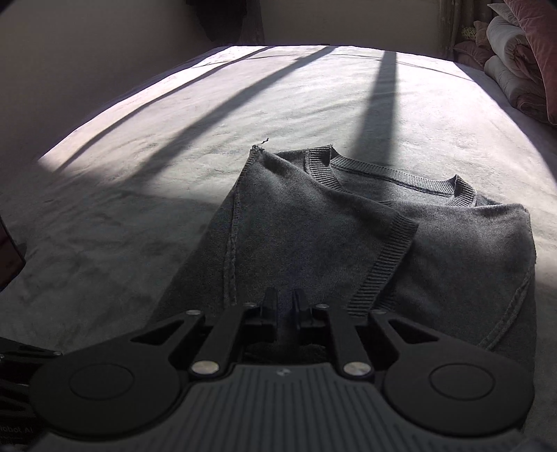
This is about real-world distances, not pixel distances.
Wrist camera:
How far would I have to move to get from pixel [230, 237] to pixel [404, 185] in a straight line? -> 18.0 cm
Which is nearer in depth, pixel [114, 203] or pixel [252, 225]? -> Pixel [252, 225]
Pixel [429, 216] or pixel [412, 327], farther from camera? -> Pixel [429, 216]
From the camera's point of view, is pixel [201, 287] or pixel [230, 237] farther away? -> Pixel [230, 237]
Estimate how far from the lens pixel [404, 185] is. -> 24.3 cm
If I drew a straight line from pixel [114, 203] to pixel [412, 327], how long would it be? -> 33.8 cm
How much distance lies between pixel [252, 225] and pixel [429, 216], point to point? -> 15.4 cm
